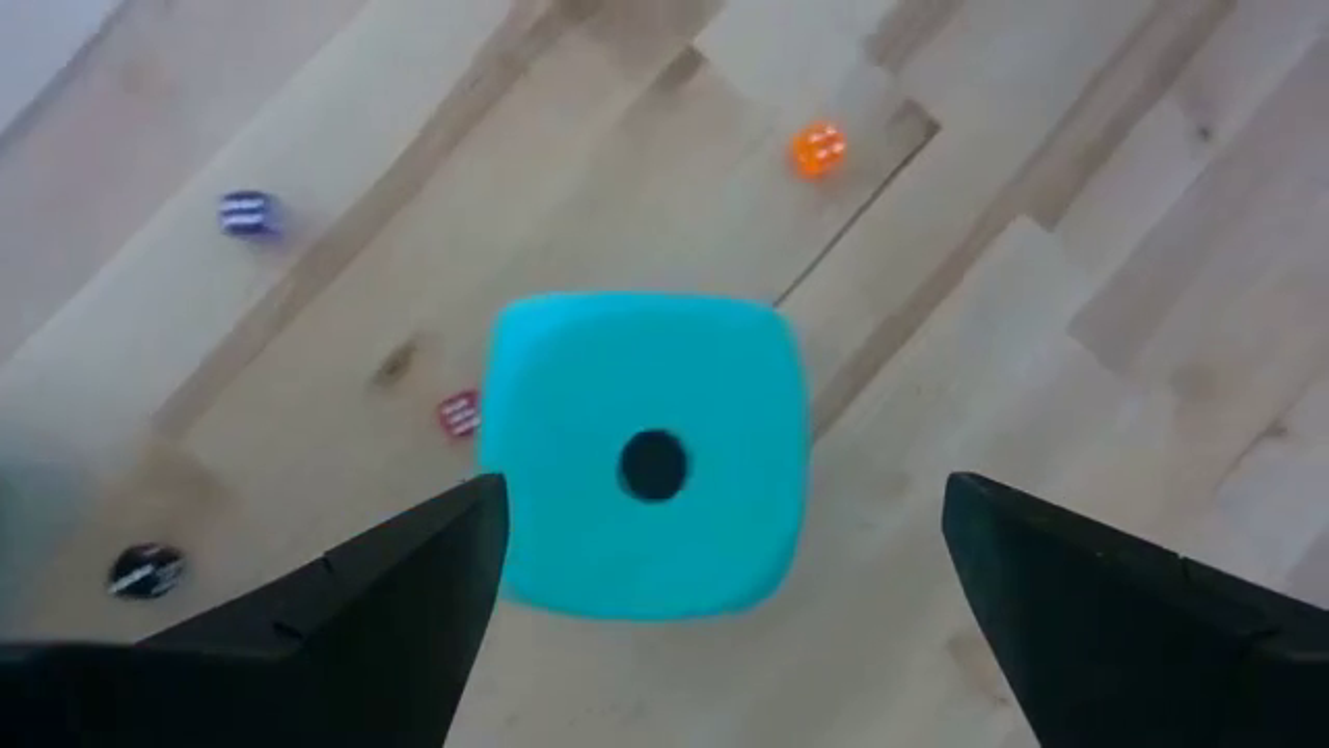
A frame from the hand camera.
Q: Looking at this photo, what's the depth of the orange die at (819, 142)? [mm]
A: I'd estimate 233 millimeters.
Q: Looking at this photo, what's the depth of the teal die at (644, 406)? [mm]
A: I'd estimate 158 millimeters.
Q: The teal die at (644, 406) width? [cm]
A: About 7.9 centimeters across.
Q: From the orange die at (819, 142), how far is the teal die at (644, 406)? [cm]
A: I'd say 12.9 centimeters.
